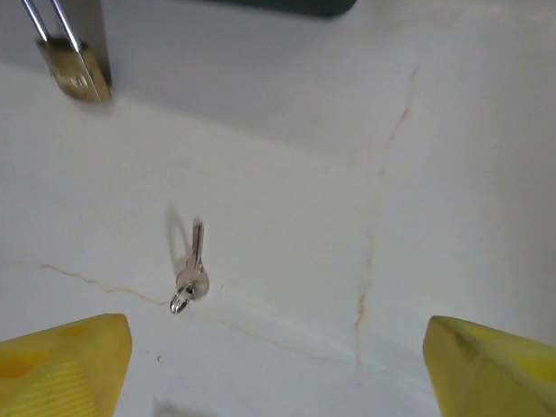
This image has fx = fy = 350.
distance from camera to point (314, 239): 14.3 cm
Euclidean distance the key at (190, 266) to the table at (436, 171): 11.0 cm
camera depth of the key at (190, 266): 16.1 cm
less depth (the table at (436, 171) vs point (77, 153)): the table at (436, 171)
